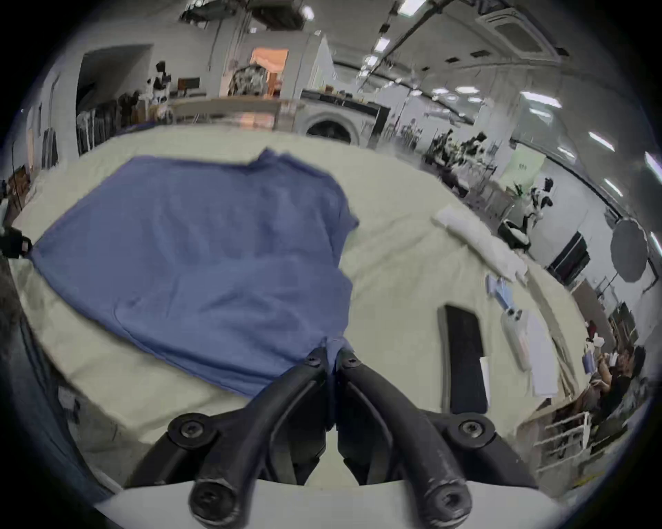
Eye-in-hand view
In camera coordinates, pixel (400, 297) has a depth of 25.0 cm.
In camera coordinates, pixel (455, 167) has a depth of 331.5 cm.
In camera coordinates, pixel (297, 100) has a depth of 104.9 cm.
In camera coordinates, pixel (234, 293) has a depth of 17.8 cm.
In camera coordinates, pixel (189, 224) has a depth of 24.4 cm.
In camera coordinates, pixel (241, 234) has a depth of 25.4 cm.
